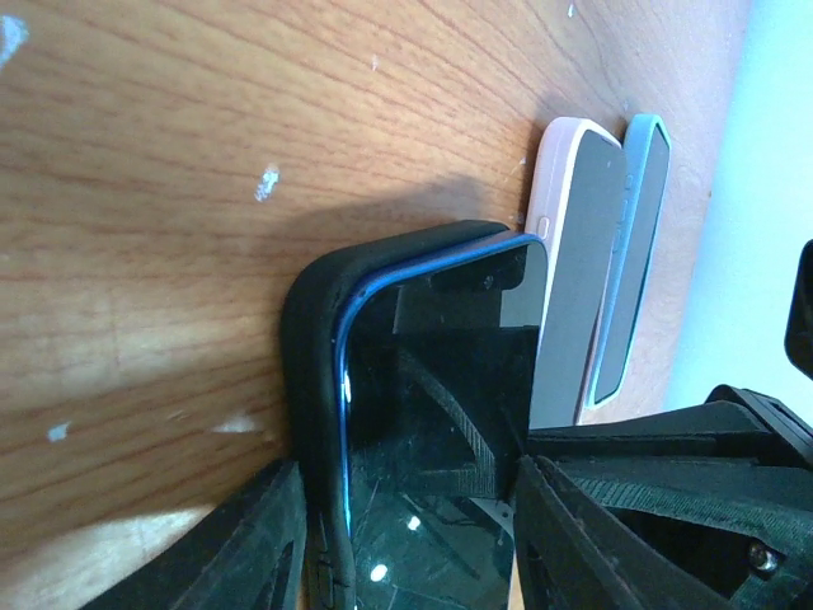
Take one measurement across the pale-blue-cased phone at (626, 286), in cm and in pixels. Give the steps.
Actual size ≈ 15.4 cm
Endpoints: (611, 396), (651, 114)
Size in pixels = √((651 - 611)² + (396 - 114)²) = 285 px
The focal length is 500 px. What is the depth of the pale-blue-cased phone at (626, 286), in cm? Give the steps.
Depth = focal length · actual size / size in pixels = 500 · 15.4 / 285 = 27.0 cm
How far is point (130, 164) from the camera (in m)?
0.062
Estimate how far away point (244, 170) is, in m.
0.076
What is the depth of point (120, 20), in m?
0.058
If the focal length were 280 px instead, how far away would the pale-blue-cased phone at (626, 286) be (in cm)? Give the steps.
Depth = focal length · actual size / size in pixels = 280 · 15.4 / 285 = 15.1 cm
